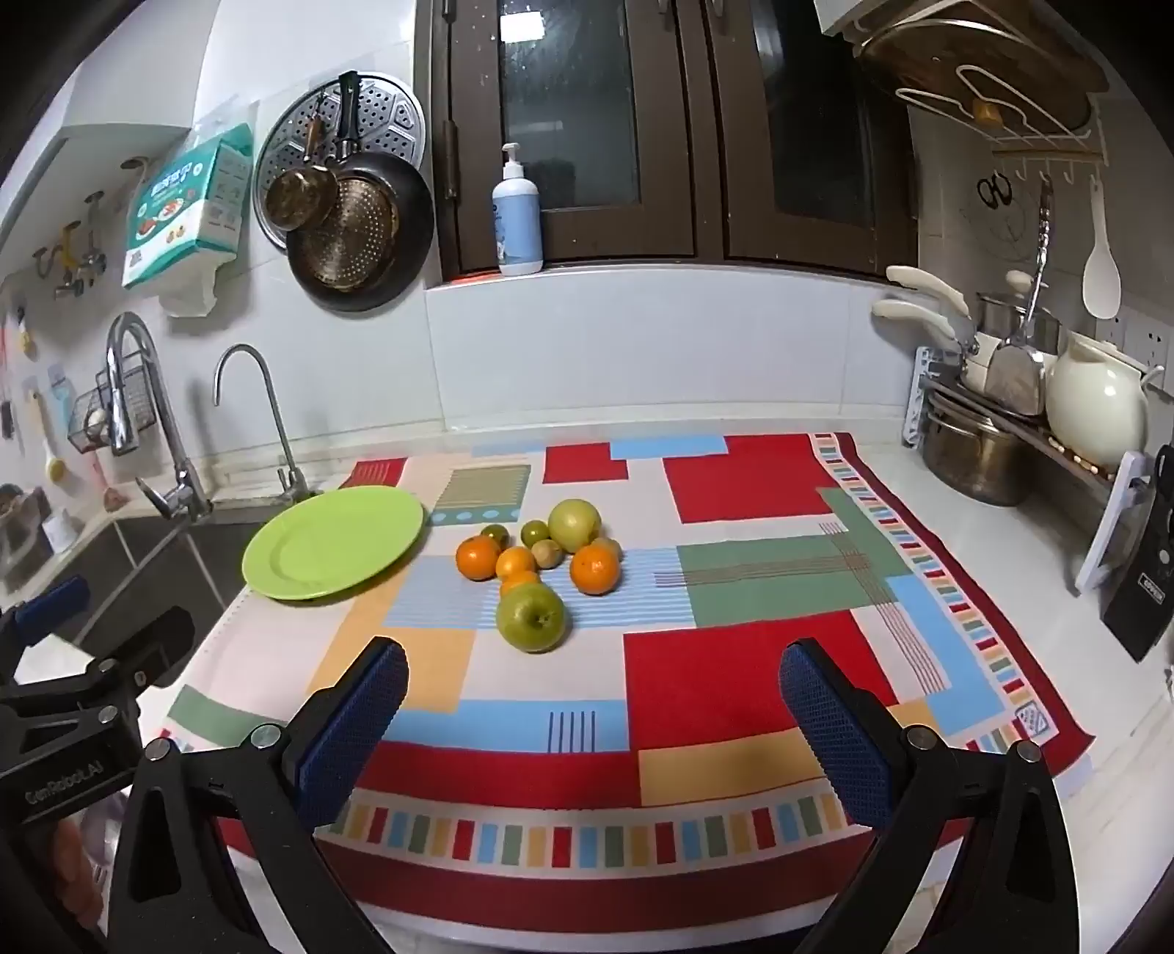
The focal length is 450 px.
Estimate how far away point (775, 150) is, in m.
0.475
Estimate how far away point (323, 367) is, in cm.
56.8
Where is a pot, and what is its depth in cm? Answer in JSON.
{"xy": [976, 456], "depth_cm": 43.6}
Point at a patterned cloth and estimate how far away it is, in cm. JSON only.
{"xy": [748, 470], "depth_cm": 54.1}
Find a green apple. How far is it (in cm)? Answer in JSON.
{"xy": [531, 616], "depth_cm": 29.9}
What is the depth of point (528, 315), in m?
0.548
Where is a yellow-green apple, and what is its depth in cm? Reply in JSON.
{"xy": [574, 523], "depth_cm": 40.3}
